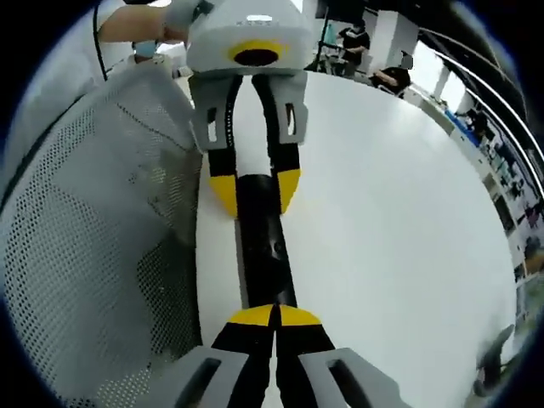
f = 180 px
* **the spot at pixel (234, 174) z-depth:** 138 millimetres.
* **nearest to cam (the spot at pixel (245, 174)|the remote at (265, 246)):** The remote at (265, 246).
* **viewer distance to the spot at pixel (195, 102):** 105 millimetres.
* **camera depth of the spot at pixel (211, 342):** 110 millimetres.
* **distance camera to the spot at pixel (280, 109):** 123 millimetres.
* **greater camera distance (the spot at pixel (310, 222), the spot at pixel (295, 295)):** The spot at pixel (310, 222).
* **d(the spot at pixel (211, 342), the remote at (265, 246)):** 91 millimetres.
